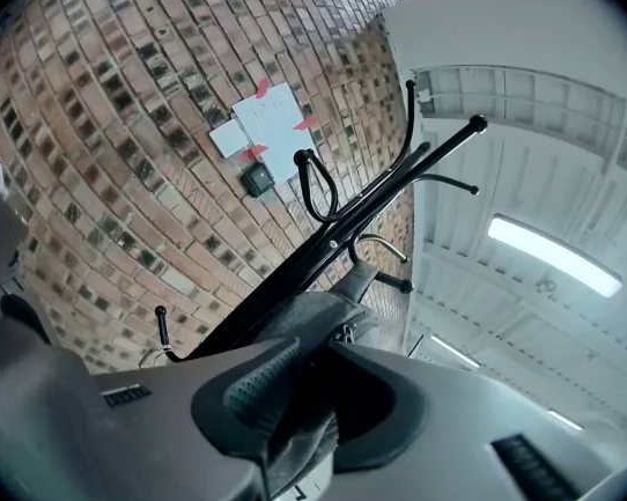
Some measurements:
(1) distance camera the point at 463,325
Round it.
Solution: Roughly 210 cm.
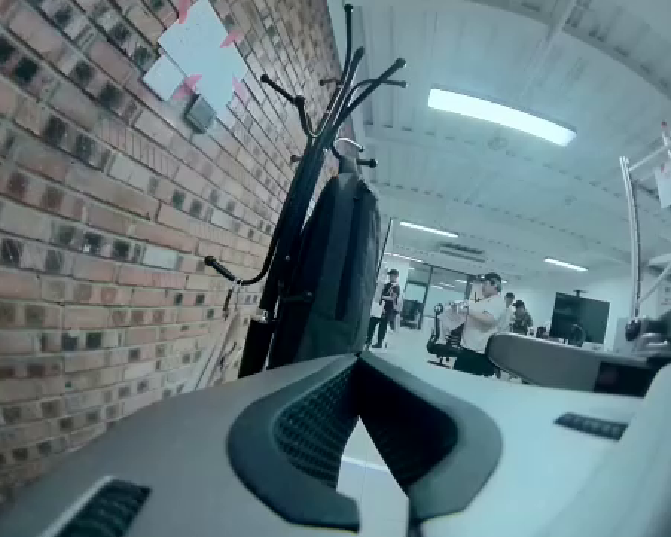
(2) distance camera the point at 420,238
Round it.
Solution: Roughly 355 cm.
